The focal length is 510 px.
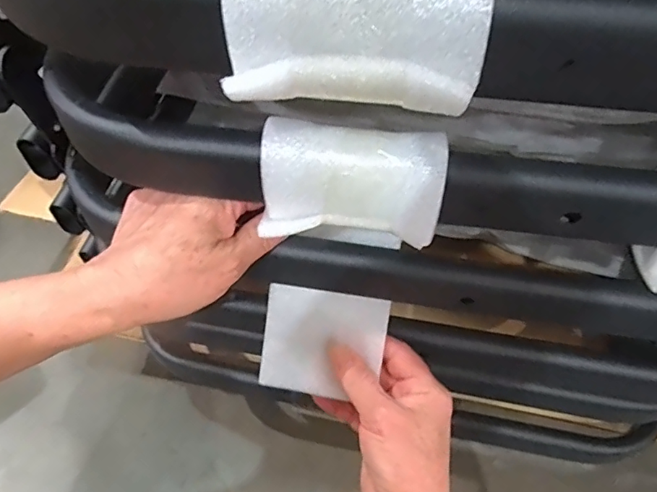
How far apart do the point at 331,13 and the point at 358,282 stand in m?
0.180

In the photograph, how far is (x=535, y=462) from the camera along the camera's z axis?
1.983 feet

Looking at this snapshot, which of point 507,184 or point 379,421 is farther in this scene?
point 379,421

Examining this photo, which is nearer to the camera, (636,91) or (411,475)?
(636,91)

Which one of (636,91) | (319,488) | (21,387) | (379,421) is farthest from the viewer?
(21,387)

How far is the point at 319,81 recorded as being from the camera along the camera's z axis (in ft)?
0.544

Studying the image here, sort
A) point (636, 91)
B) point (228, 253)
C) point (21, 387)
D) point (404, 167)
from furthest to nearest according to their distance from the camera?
point (21, 387) → point (228, 253) → point (404, 167) → point (636, 91)

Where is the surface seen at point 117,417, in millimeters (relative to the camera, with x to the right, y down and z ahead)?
(-266, 216, 639)

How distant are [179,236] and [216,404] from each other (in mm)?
453

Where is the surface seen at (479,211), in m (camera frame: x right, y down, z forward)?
(0.068, -0.016, 0.229)

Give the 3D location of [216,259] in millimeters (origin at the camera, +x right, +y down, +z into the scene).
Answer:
(-56, 7, 254)

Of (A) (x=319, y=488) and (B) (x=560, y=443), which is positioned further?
(A) (x=319, y=488)

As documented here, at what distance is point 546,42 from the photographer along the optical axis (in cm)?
15.5

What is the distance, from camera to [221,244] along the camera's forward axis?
26.0 cm

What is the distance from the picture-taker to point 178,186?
0.865ft

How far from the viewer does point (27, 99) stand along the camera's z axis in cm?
30.7

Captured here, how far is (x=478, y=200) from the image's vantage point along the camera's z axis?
0.225 m

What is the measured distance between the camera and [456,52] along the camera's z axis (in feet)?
0.504

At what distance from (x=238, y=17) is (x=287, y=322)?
0.221 m

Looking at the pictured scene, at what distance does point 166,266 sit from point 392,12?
6.09 inches

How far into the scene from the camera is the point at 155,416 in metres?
0.639

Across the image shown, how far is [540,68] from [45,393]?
0.695 metres
